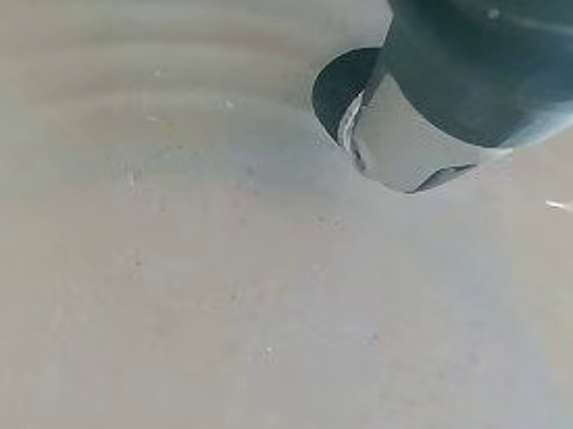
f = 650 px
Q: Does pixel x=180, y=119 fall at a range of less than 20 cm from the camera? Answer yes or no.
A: yes
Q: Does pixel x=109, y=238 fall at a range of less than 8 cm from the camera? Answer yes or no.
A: no
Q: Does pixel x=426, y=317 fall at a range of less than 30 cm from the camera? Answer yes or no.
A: yes
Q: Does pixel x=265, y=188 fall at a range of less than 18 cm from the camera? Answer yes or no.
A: yes
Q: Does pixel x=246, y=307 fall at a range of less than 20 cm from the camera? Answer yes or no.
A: yes
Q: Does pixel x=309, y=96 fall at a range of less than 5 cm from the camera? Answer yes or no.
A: no
